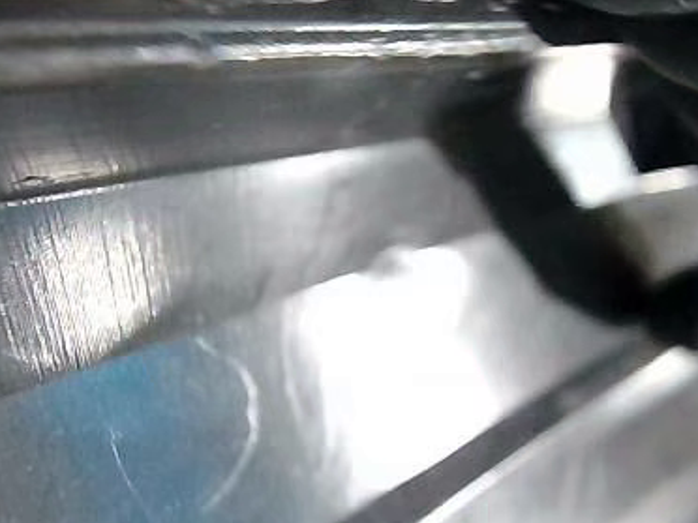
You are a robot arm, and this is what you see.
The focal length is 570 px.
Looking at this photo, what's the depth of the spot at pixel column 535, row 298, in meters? about 0.091 meters
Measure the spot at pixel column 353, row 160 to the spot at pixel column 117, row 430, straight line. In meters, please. about 0.044 meters
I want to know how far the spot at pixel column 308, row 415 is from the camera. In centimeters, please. about 7.6 centimeters
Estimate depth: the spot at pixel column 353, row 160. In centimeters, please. about 7.9 centimeters
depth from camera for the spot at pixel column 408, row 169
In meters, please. about 0.082 meters
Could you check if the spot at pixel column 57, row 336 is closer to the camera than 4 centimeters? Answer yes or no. no
